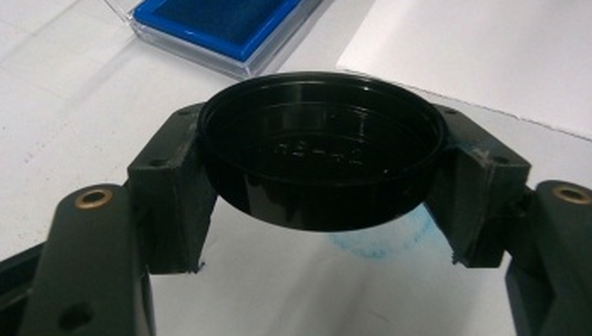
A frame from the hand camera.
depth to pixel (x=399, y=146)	3.1 inches
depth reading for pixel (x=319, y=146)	3.3 inches
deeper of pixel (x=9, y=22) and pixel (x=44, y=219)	pixel (x=9, y=22)
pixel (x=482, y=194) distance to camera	2.3 inches
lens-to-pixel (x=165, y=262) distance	2.6 inches
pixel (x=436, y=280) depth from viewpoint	5.1 inches
